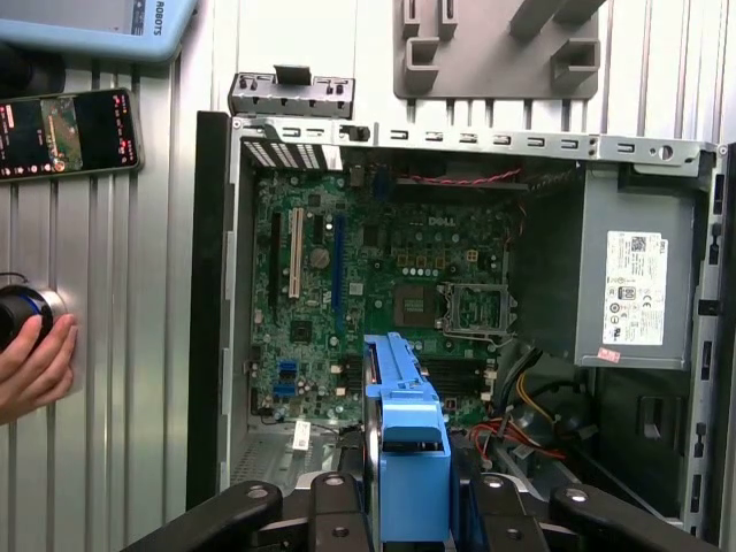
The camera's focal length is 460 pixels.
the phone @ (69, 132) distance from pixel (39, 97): 4.4 cm
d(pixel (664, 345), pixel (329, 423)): 29.9 cm
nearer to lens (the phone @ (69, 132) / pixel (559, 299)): Pixel (559, 299)
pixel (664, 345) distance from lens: 31.3 cm
